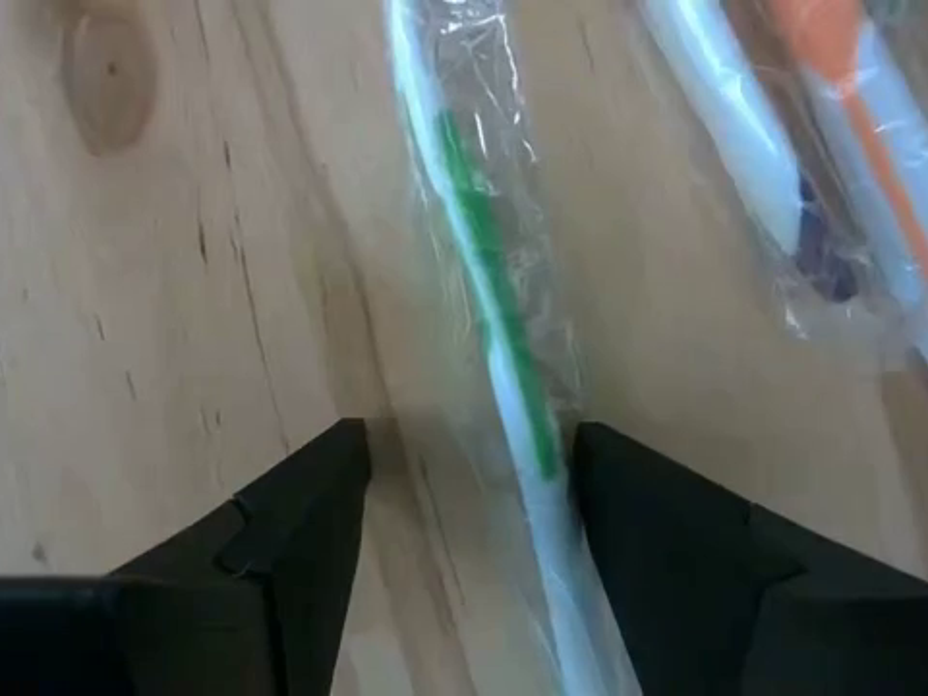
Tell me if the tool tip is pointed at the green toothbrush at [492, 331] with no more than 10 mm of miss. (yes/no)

no

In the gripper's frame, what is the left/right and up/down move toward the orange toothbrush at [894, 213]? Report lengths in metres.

0.071 m right, 0.042 m up

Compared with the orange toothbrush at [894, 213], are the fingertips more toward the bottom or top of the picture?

bottom

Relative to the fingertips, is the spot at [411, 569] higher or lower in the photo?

lower

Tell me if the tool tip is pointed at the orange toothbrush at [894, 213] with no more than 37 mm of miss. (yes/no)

no

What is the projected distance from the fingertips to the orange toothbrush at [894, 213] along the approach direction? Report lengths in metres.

~0.010 m

